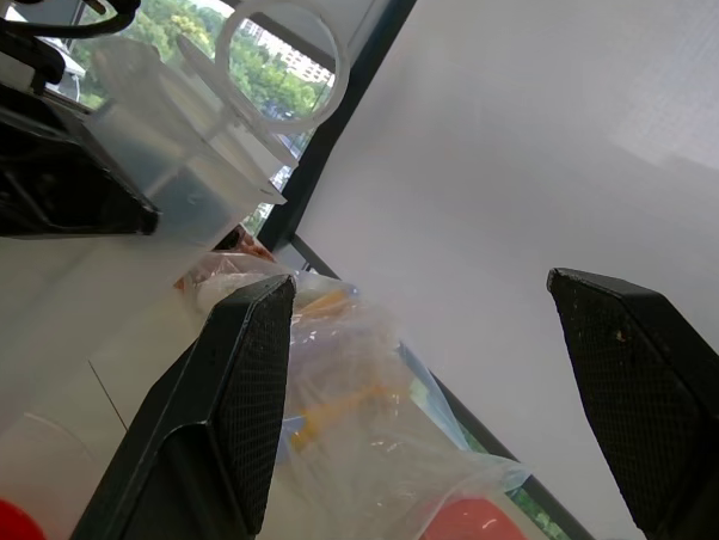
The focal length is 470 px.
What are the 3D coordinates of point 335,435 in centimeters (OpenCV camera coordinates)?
(-2.2, 15.0, 43.0)

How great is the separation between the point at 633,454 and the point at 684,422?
1.4cm

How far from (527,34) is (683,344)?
706 millimetres

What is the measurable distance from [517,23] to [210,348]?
73.5cm

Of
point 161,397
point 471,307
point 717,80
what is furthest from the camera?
point 471,307

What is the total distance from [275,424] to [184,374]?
0.023 m

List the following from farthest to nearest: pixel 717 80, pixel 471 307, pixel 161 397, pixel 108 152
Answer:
pixel 471 307
pixel 717 80
pixel 108 152
pixel 161 397

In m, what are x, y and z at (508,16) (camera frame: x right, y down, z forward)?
(0.212, -0.362, 0.668)

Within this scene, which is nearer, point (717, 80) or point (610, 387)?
point (610, 387)

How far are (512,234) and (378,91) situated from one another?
0.346m

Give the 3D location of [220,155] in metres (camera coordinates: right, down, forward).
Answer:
(-0.041, -0.033, 0.138)

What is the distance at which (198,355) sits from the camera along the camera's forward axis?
0.068 metres

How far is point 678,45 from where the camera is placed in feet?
1.779

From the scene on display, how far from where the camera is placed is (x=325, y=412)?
0.446 metres

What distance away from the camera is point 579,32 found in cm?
60.9

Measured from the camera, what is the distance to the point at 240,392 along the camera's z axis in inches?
2.69

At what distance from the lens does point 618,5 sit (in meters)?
0.577

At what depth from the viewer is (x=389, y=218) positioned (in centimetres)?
79.8

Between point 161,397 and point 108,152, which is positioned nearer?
point 161,397

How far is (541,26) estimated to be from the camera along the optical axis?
0.639m

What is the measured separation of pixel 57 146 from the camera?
4.38 inches

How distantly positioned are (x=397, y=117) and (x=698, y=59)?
16.24 inches
